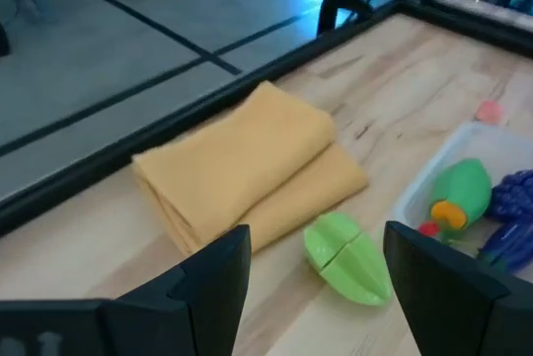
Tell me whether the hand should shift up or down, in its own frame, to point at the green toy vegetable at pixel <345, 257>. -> Down.
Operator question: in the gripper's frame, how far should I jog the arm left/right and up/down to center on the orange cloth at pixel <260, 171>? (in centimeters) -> 3.4 cm left, 3.4 cm down.
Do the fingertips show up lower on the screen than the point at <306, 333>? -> No.
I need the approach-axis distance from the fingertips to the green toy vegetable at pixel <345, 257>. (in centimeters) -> 10.5 cm.
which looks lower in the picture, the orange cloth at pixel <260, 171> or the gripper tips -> The gripper tips.
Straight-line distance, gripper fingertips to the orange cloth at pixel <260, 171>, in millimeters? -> 182 mm.
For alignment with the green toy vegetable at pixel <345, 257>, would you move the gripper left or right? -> Right.
